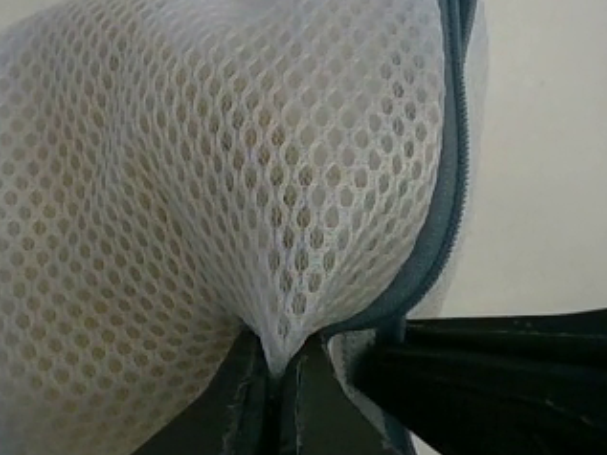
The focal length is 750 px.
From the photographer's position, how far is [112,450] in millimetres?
153

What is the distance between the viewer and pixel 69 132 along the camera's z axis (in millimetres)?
151

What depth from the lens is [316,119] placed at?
12.6 cm

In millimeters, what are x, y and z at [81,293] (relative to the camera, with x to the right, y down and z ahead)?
(-43, 13, 148)

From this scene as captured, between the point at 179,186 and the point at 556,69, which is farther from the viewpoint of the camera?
the point at 556,69

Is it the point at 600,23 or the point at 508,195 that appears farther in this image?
the point at 600,23

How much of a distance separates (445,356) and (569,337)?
2.4 cm

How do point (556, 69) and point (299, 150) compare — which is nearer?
point (299, 150)

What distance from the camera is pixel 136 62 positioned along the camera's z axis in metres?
0.14

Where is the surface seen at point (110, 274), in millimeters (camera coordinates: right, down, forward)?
(-37, 9, 147)

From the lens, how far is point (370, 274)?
128 mm

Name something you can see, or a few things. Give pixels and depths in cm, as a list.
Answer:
- dark zip (450,161): 12.9 cm

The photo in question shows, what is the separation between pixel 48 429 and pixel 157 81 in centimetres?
7.2

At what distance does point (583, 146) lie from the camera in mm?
531

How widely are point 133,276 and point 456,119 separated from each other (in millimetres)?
68

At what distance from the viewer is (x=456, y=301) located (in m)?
0.41

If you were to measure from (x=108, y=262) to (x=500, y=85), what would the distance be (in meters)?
0.35

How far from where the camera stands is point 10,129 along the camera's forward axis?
152 millimetres
